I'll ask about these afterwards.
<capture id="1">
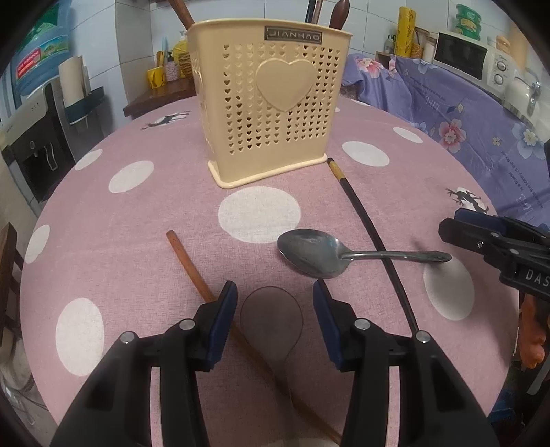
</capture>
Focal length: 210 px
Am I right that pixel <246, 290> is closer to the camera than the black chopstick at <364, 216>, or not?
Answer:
yes
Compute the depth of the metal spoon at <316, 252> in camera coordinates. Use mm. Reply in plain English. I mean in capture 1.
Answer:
Maybe 141 mm.
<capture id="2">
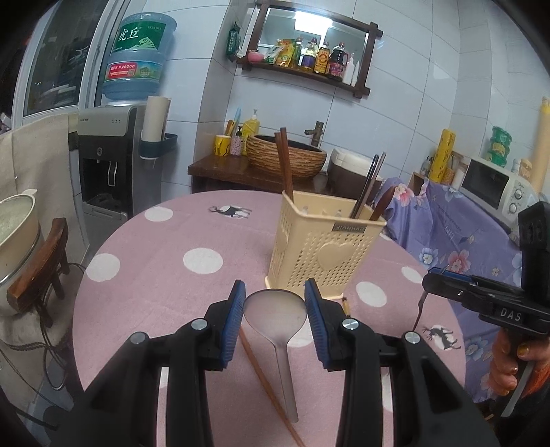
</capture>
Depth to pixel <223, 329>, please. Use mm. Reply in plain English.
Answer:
Roughly 79 mm.
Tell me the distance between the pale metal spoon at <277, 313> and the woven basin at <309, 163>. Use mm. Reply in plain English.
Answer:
I'd say 809 mm.
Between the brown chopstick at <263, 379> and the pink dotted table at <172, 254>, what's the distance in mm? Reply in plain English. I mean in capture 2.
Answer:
Around 257 mm, point to point.
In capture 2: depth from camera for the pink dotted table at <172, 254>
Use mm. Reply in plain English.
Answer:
Close to 342 mm.
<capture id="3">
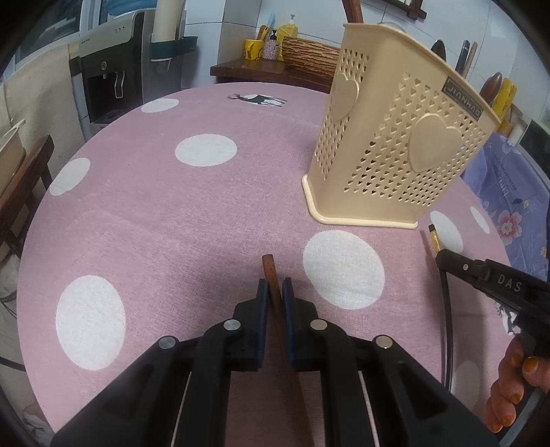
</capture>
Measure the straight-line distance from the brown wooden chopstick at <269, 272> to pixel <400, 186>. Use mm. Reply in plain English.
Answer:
The distance is about 122 mm.
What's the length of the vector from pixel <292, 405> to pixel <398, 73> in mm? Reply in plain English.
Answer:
Estimated: 190 mm.
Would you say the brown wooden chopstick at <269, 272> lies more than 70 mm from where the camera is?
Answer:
yes
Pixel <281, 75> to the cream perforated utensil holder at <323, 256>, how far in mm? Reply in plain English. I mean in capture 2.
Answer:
About 1168 mm apart.
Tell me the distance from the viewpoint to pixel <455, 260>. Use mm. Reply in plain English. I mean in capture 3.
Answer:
About 132 mm.
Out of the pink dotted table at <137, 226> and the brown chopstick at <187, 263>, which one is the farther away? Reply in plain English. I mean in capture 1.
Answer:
I think the pink dotted table.
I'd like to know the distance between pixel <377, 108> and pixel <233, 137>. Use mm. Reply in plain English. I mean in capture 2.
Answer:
About 892 mm.
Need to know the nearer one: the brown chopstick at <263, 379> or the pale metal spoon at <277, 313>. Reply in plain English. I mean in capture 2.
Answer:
That's the pale metal spoon.
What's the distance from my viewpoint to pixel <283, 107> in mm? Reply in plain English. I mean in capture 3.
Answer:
329 mm or so.
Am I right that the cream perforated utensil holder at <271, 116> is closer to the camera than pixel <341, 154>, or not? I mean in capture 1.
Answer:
yes
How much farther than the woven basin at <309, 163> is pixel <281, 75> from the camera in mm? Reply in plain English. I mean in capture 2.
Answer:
Something like 130 mm.
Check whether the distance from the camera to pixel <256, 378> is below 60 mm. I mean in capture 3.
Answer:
no
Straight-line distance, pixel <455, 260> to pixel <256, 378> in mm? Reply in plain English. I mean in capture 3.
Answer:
Close to 179 mm.
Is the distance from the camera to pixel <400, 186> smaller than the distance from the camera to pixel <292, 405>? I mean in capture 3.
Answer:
no
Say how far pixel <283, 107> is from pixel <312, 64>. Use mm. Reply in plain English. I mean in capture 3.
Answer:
roughly 413 mm
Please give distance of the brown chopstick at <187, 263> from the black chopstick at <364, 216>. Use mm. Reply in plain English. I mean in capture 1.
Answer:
Approximately 152 mm.
